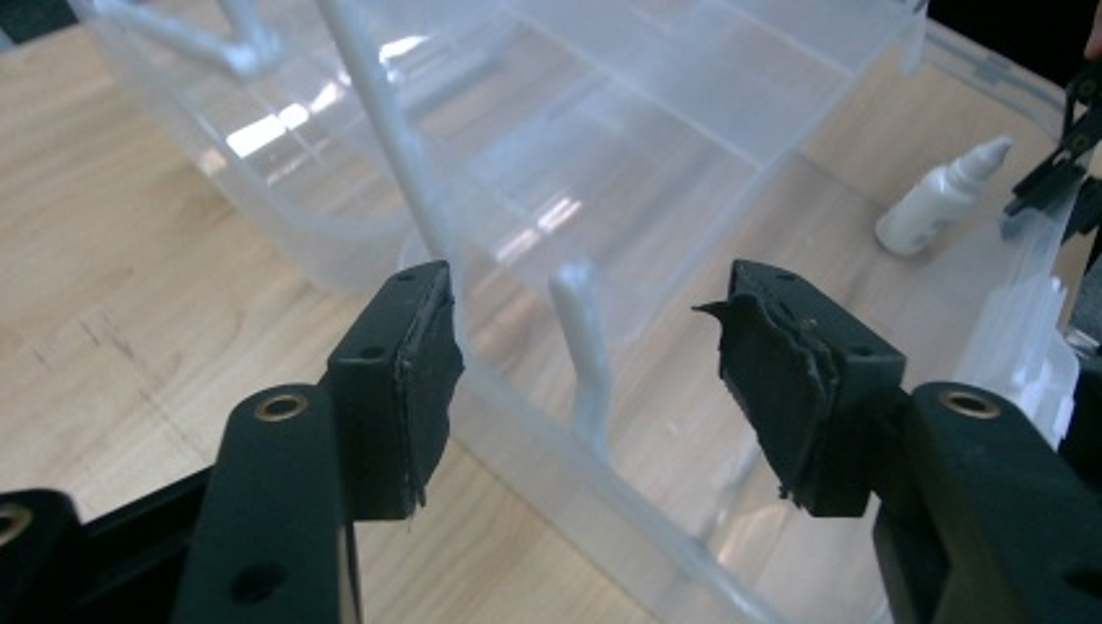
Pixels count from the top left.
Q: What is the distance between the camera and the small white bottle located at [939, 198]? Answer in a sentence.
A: The small white bottle located at [939, 198] lies at roughly 31.6cm from the camera.
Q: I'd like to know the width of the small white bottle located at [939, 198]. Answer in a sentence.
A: The real width of the small white bottle located at [939, 198] is roughly 2.9cm.
